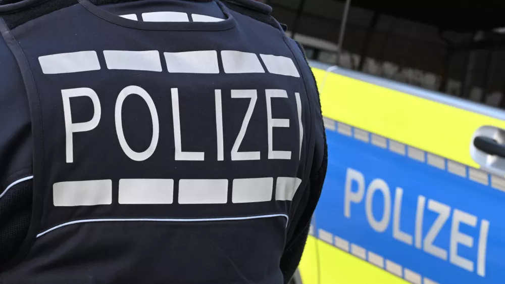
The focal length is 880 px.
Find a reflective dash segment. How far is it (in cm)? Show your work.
Location: (69, 62)
Edge pixels: (40, 64), (98, 60)
Span in the image = √((98 − 40)² + (64 − 60)²) = 58 px
True span ≈ 8.6 cm
Distance from the camera = focal length × true span / span in the image = 880 × 8.6 / 58 = 130.5 cm
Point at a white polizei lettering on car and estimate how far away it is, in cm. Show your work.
Location: (418, 226)
Edge pixels: (344, 189), (485, 257)
Span in the image = √((485 − 344)² + (257 − 189)²) = 157 px
True span ≈ 36.3 cm
Distance from the camera = focal length × true span / span in the image = 880 × 36.3 / 157 = 203.5 cm
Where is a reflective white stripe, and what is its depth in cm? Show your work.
Location: (164, 220)
Edge pixels: (37, 236), (287, 216)
Span in the image = √((287 − 37)² + (236 − 216)²) = 251 px
True span ≈ 40.4 cm
Distance from the camera = focal length × true span / span in the image = 880 × 40.4 / 251 = 141.6 cm
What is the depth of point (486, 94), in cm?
203.4
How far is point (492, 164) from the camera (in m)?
1.964
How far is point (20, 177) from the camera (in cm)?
127.0
